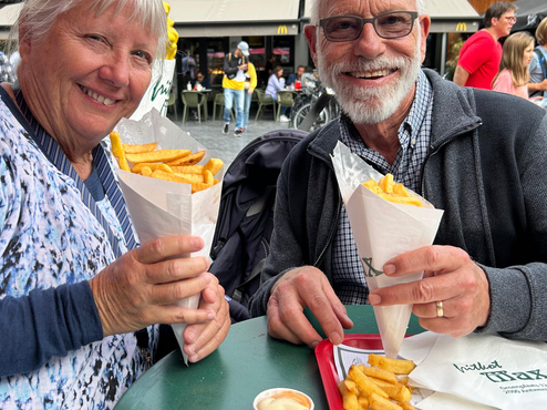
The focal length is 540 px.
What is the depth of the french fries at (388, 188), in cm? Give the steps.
Opposite edges: (362, 183), (421, 205)
Actual size ≈ 14.7 cm
Apparent size = sqrt((421 - 362)^2 + (205 - 183)^2) = 63 px
Depth = focal length * actual size / apparent size = 540 * 14.7 / 63 = 126.0 cm
